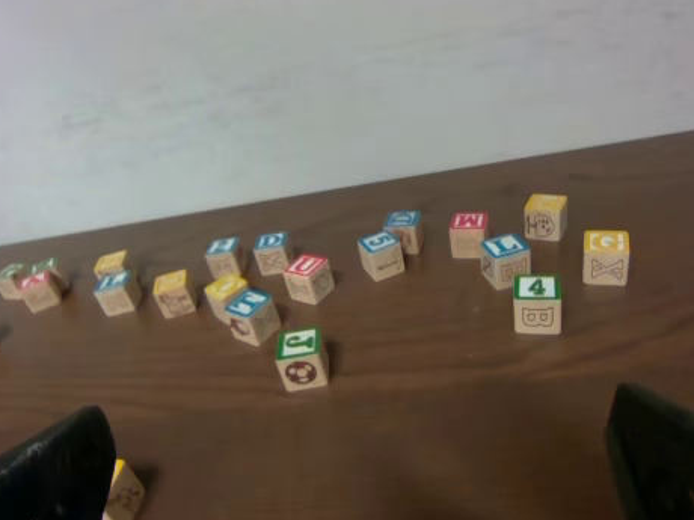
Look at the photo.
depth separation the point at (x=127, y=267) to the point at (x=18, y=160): 12 cm.
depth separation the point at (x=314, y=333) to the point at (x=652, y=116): 22 cm.
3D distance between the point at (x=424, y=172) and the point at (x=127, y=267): 36 cm.
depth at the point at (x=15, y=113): 61 cm.
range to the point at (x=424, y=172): 61 cm.
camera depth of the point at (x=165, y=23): 54 cm.
